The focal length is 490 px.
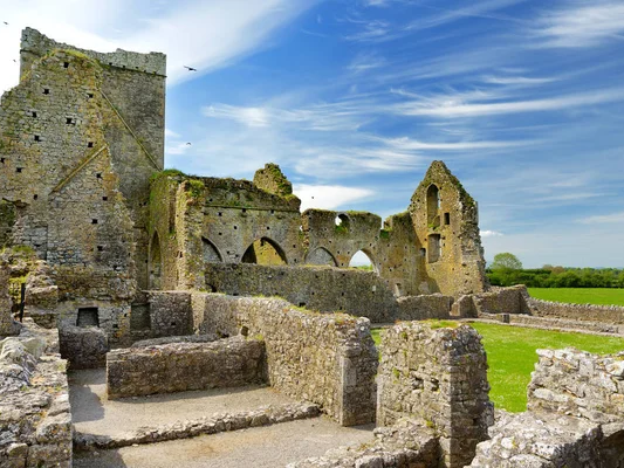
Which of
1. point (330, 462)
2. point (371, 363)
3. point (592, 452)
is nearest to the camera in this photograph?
point (592, 452)

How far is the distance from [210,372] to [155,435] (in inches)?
126

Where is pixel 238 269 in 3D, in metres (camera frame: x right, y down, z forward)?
(-2.94, 1.43, 19.63)

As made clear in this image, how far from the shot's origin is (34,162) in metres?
17.6

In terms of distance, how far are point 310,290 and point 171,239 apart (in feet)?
21.6

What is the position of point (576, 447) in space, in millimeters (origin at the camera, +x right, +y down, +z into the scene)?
(2070, 1673, 3892)

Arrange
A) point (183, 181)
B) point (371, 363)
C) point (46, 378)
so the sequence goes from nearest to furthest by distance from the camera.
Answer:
point (46, 378), point (371, 363), point (183, 181)

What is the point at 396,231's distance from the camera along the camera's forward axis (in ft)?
126

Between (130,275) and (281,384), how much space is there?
874cm

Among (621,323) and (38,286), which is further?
(621,323)

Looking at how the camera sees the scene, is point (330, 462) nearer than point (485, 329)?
Yes

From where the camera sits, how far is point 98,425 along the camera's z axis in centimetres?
782

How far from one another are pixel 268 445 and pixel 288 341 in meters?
2.77

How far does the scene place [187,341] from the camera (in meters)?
12.4

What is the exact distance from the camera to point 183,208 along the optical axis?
65.9 ft

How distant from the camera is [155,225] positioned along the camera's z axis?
24.9m

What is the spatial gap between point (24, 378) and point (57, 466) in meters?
1.90

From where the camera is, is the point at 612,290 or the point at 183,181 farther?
the point at 612,290

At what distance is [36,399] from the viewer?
195 inches

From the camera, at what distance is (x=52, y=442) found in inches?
169

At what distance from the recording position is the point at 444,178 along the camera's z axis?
1432 inches

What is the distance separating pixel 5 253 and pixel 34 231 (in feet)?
7.44

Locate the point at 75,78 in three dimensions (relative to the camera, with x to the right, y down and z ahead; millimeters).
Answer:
(-8836, -5793, 18288)
